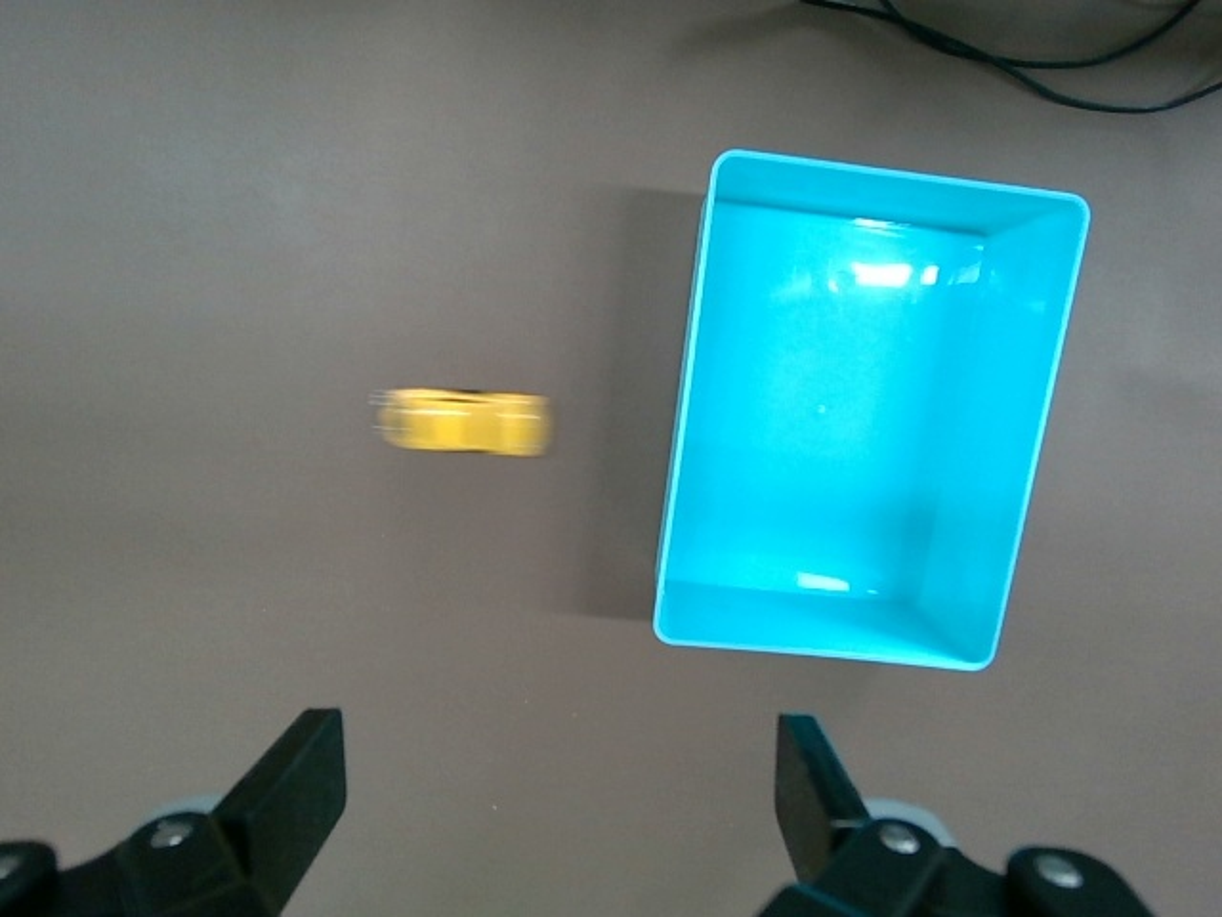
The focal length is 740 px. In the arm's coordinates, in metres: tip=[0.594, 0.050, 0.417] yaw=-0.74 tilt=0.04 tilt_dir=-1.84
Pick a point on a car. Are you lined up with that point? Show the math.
Car: at (464, 423)
Where the gripper would land: (586, 455)
Offset right in the picture ≈ -0.089 m
Offset up in the picture ≈ 0.030 m
Picture right, in the arm's axes = (cos(yaw), sin(yaw)) = (cos(-0.74), sin(-0.74)) = (0.738, -0.674)
Picture up, in the arm's axes = (-sin(yaw), cos(yaw)) = (0.674, 0.738)
Move = offset right × picture right + offset up × picture up = -0.089 × (0.738, -0.674) + 0.030 × (0.674, 0.738) = (-0.045, 0.082) m
Target = tip + move = (0.594, 0.050) + (-0.045, 0.082) = (0.549, 0.132) m
Distance to move = √((-0.045)² + 0.082²) = 0.094 m
Lined up (within 0.02 m)? 0.094 ≥ 0.02, so no
